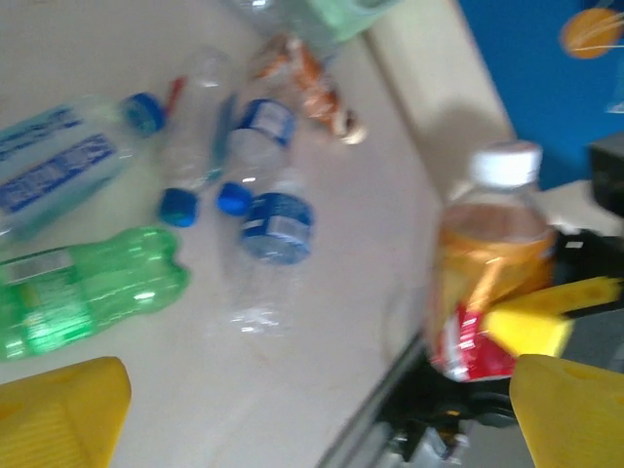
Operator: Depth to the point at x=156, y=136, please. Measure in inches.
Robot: 12.1
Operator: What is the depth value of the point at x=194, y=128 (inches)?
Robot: 12.5
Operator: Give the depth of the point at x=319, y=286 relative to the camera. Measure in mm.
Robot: 424
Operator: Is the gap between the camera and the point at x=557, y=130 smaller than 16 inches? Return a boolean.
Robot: false
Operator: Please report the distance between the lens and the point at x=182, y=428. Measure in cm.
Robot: 29.5
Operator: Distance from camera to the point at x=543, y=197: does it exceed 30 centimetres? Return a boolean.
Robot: true
